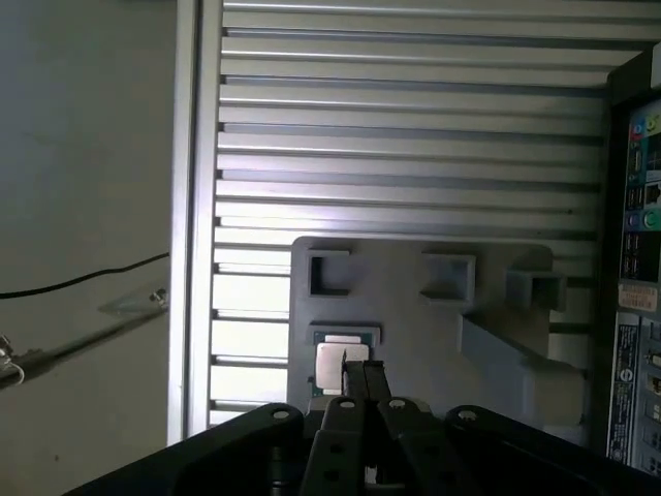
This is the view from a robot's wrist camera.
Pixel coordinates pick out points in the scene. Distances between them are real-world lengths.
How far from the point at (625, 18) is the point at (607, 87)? Looks like 6.2cm.
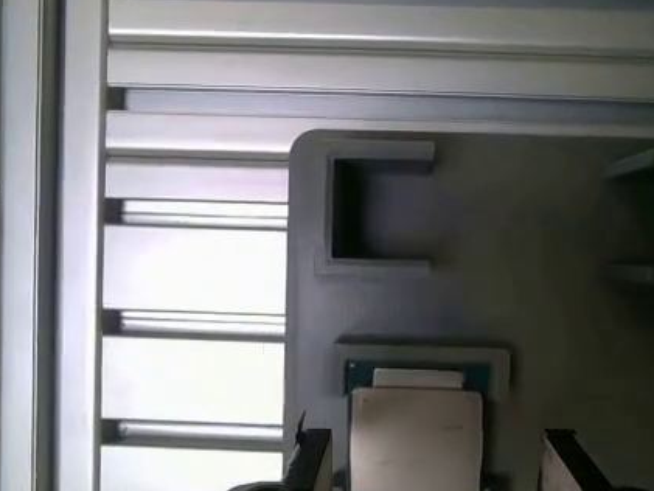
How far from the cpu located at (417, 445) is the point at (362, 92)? Looks like 12.1cm.
